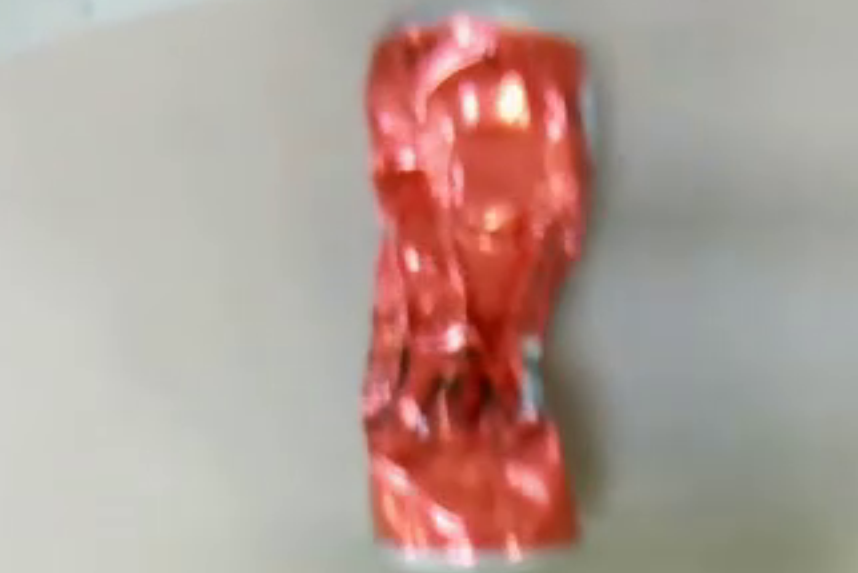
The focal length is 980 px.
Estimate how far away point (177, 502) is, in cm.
27.4
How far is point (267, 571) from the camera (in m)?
0.27
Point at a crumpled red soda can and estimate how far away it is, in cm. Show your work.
Pixel: (472, 291)
Edges: (474, 566), (479, 17)
Size in pixels = sqrt((479 - 474)^2 + (566 - 17)^2) = 549 px
Real size: about 12.2 cm
Distance = focal length * real size / size in pixels = 980 * 12.2 / 549 = 21.8 cm
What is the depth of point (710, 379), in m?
0.25
